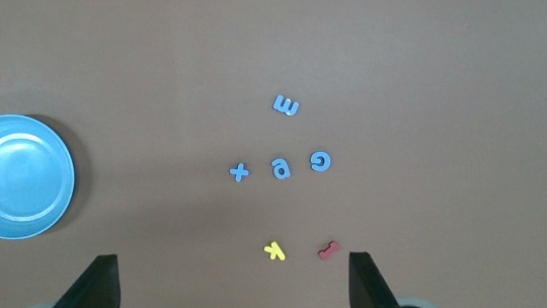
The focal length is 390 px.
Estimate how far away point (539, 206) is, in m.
0.629
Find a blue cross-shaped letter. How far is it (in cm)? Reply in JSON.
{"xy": [240, 172], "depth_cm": 63.0}
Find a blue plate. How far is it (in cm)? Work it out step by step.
Pixel: (10, 171)
Endpoints: (12, 114), (12, 238)
Size in the image = 238 - 114 = 124 px
Physical size ≈ 19.5 cm
Distance from the camera = focal length · physical size / size in the image = 390 · 19.5 / 124 = 61.3 cm
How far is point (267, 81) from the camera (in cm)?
62.7
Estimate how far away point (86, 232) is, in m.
0.638
